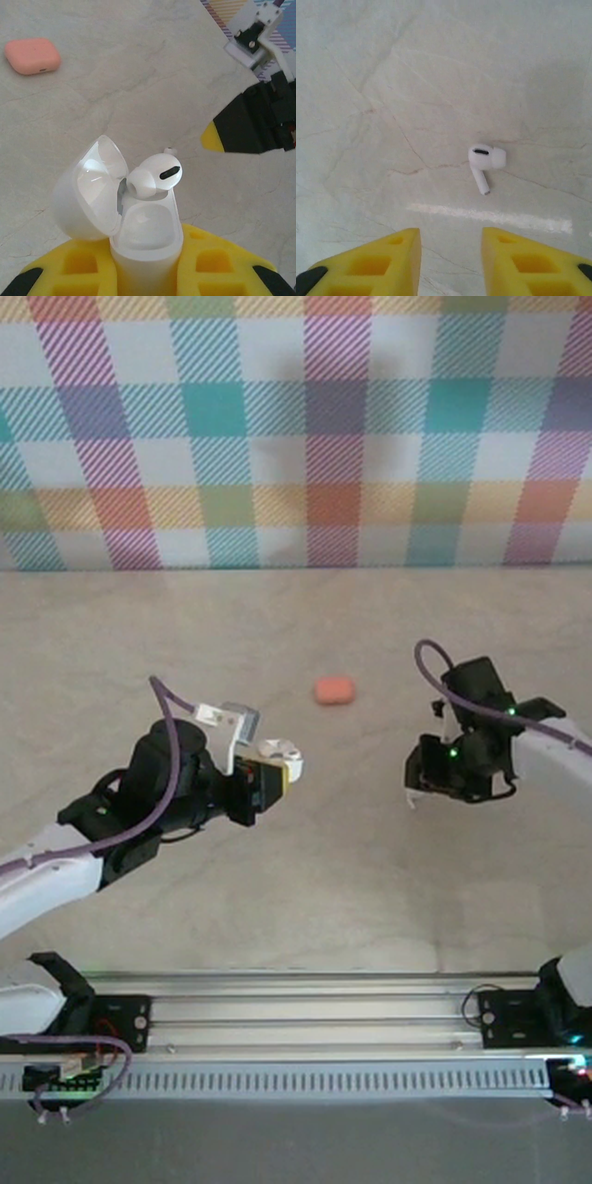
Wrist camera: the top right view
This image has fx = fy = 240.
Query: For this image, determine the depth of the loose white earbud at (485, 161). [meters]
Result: 0.14 meters.
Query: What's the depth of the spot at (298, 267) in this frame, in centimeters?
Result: 26 centimeters.
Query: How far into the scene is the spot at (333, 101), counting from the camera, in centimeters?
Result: 19 centimeters.
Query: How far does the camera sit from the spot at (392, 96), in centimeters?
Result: 17 centimeters.
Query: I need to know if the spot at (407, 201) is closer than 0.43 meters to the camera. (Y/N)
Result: Y.
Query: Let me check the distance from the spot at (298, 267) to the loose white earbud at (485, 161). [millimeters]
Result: 247 millimeters.
